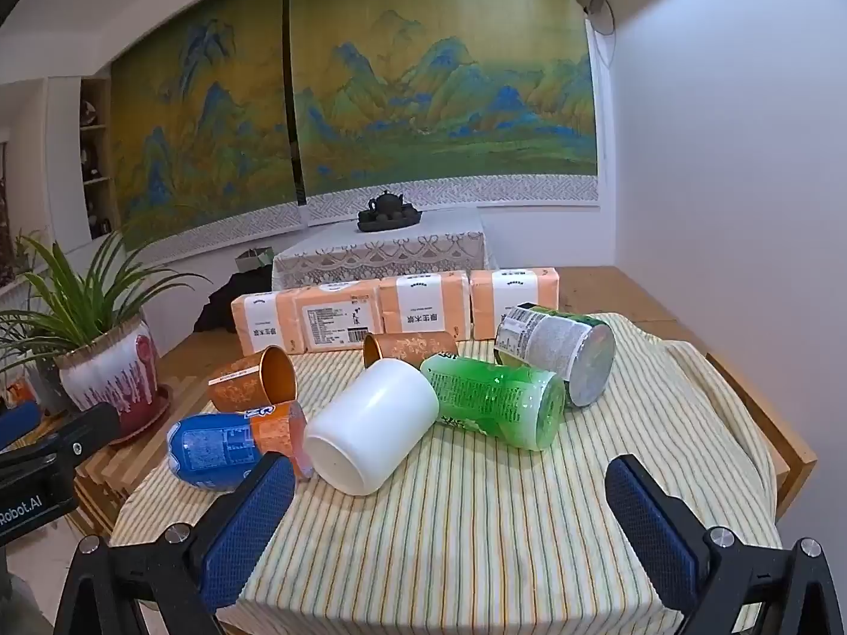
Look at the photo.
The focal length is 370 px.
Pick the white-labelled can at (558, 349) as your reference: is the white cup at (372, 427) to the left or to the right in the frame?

Left

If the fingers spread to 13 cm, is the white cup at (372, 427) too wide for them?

No

